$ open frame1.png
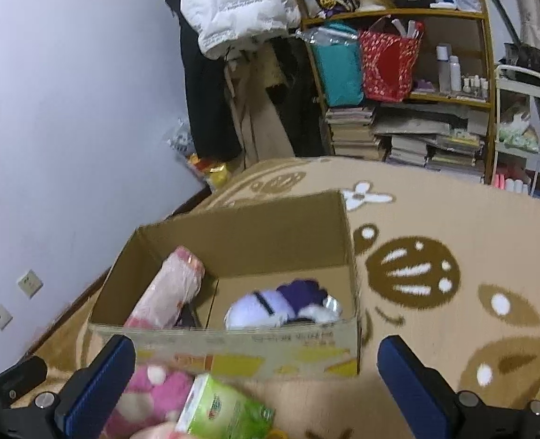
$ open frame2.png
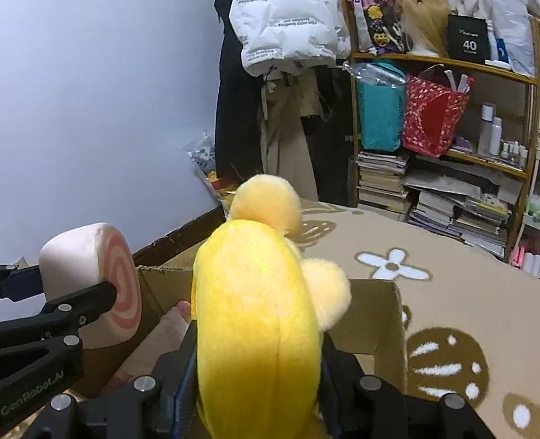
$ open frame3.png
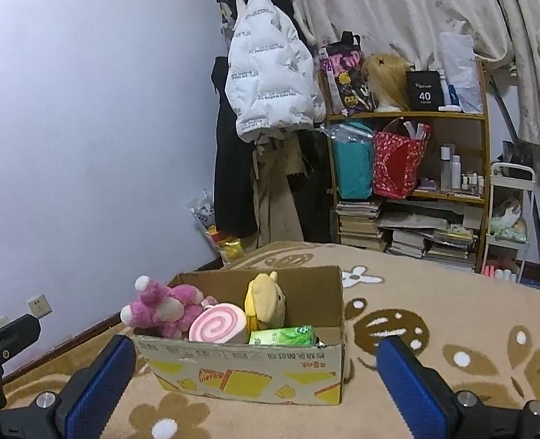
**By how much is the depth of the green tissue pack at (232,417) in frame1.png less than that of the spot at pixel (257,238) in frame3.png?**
1163 mm

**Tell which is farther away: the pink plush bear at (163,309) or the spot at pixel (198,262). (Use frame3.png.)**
the spot at pixel (198,262)

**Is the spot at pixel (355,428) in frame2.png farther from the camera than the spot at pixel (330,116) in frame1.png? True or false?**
false

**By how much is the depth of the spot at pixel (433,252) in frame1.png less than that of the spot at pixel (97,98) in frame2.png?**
539 mm

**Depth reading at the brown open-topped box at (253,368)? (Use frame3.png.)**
around 266 mm

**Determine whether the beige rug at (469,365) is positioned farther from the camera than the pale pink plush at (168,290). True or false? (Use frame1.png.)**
false

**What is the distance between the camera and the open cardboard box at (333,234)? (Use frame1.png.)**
around 300 mm

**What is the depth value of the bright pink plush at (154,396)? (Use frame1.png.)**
around 211 mm

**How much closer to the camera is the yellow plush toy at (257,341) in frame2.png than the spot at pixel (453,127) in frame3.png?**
956 mm

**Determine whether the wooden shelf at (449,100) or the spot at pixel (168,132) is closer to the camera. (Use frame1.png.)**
the wooden shelf at (449,100)

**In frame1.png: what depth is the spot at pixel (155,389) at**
around 213 mm

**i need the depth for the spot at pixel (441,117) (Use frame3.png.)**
around 894 mm

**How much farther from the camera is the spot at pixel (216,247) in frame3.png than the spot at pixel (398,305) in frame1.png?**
1113 mm

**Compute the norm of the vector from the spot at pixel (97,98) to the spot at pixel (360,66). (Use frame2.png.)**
around 923 mm

